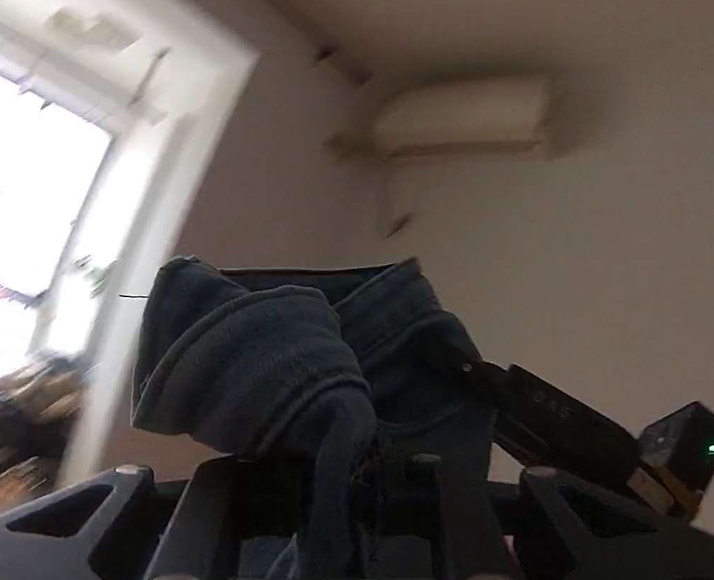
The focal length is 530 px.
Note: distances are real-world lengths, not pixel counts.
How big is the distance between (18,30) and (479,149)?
2659mm

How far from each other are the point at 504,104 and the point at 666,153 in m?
0.642

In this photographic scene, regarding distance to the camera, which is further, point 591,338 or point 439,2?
point 439,2

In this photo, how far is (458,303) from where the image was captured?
1.903 metres

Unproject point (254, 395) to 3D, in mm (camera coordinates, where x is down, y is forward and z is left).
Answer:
(21, 104, 20)

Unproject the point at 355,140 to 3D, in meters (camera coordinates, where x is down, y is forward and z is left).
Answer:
(-0.678, 2.347, 0.004)

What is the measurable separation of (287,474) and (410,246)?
6.797 ft

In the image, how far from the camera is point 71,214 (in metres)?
2.984

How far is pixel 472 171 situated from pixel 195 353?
2103 mm

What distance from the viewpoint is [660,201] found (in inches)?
60.70

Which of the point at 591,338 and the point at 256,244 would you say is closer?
the point at 591,338

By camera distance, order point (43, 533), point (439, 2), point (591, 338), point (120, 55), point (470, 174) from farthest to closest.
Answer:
point (120, 55) > point (470, 174) > point (439, 2) > point (591, 338) > point (43, 533)

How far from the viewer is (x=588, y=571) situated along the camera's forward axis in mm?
61

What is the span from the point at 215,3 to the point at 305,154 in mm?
743

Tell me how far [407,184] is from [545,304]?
34.65 inches

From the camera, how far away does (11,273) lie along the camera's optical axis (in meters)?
2.732

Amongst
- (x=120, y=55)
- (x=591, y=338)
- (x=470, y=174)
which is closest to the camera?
(x=591, y=338)

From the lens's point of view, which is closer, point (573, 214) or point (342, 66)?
point (573, 214)

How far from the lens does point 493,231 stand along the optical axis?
75.75 inches

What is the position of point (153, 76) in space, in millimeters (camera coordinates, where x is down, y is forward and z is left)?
(-1241, 2737, 1153)

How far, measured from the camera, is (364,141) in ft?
7.833

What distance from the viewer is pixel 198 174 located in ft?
6.137

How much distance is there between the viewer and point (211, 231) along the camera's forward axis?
1.925 metres
